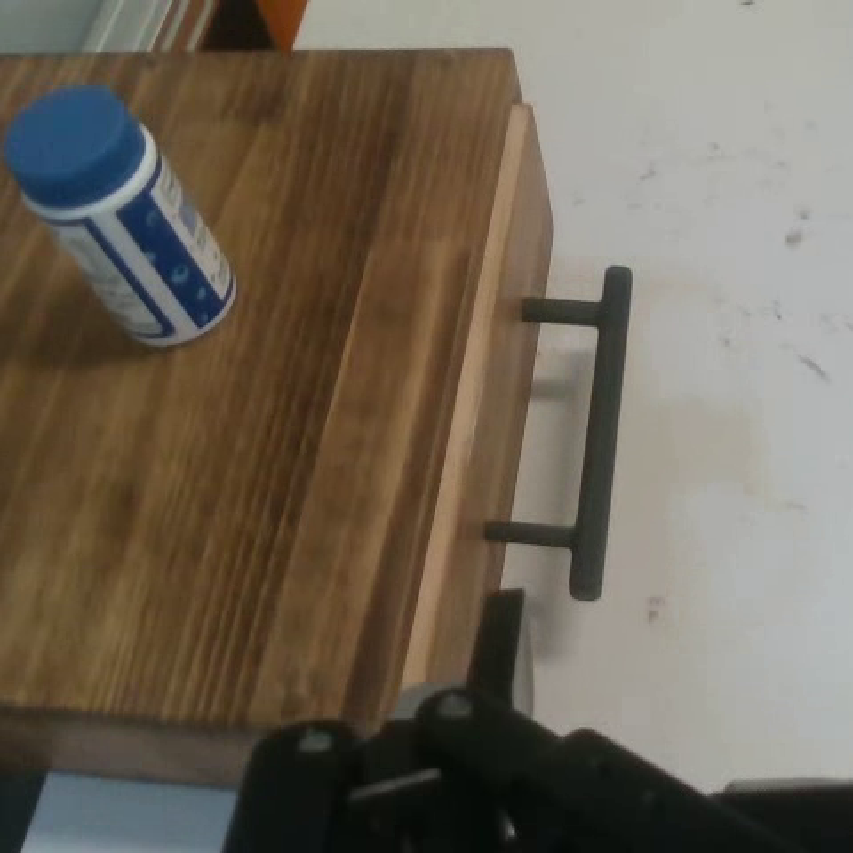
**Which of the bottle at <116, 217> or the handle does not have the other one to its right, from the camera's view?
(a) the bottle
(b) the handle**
b

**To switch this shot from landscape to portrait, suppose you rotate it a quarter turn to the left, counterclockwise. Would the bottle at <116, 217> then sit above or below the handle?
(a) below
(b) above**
a

